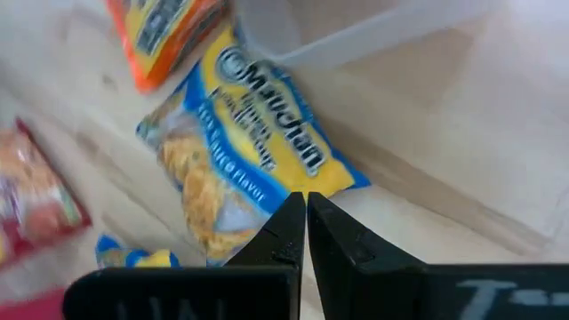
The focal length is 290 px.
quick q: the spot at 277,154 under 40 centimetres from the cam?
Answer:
Yes
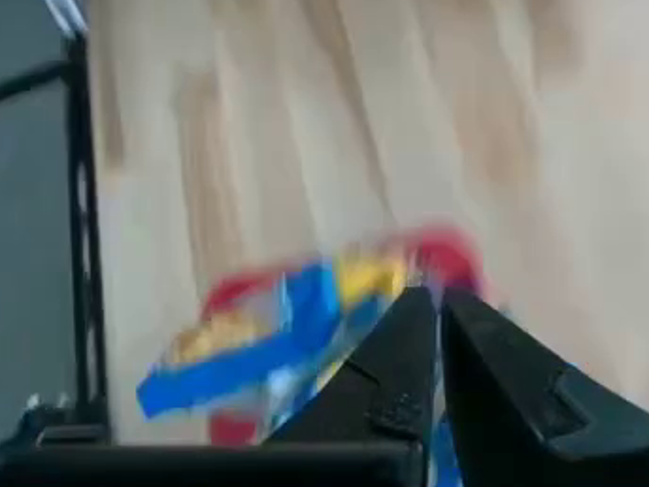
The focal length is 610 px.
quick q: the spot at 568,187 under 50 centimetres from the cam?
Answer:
Yes
